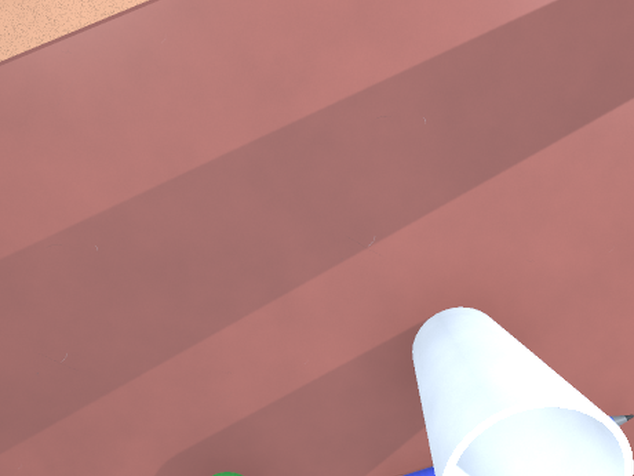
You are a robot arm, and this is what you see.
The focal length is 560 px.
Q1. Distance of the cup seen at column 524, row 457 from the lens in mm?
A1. 240

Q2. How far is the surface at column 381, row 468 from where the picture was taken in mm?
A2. 313

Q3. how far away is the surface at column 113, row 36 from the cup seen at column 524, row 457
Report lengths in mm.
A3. 259

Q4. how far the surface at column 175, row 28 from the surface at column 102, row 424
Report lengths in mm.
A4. 205

